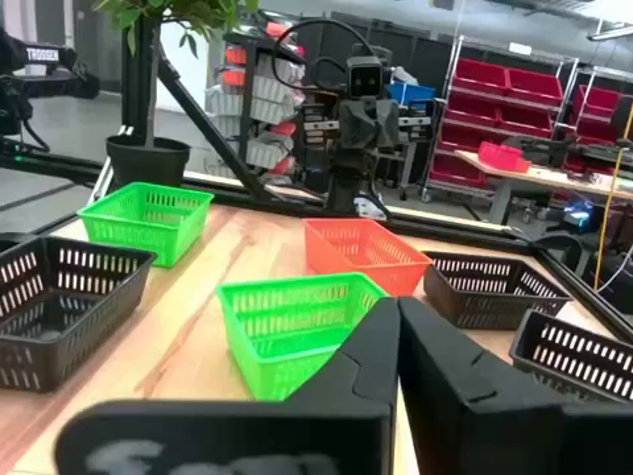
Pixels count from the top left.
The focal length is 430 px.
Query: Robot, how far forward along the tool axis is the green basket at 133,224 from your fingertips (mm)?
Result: 338 millimeters
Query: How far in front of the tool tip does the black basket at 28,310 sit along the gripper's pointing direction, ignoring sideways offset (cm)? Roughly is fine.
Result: 23 centimeters
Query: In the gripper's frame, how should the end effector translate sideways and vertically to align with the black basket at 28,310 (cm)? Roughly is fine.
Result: left by 30 centimeters / down by 13 centimeters
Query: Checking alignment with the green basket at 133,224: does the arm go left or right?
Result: left
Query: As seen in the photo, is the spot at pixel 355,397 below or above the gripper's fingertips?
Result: below
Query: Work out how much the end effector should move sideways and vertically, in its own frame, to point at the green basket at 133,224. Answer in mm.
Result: left by 248 millimeters / down by 89 millimeters
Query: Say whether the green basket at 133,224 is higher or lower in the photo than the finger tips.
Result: higher
